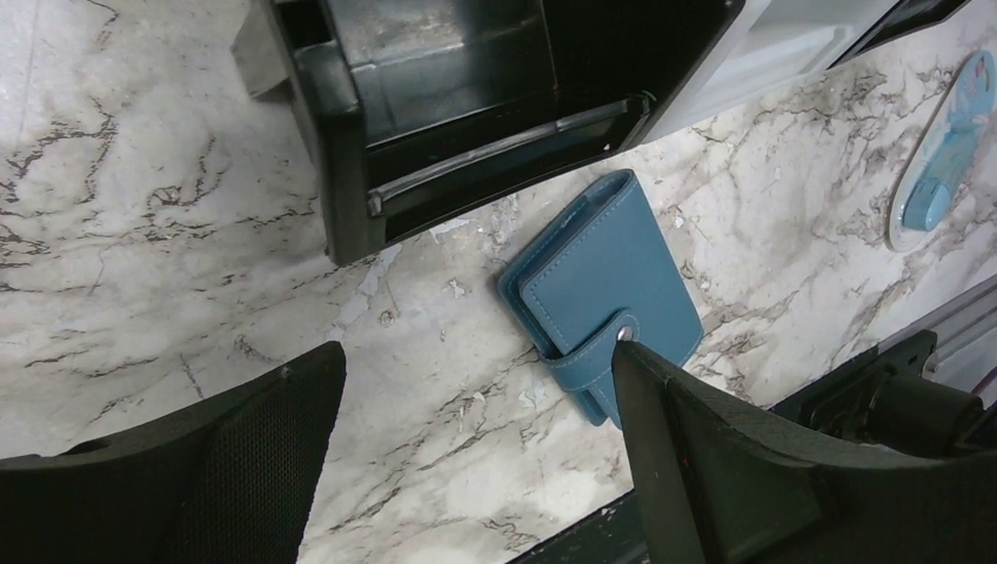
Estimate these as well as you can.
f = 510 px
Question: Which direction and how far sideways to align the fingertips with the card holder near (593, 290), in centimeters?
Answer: 4.6 cm right

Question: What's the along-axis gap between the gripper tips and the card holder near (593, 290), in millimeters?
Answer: approx. 55 mm

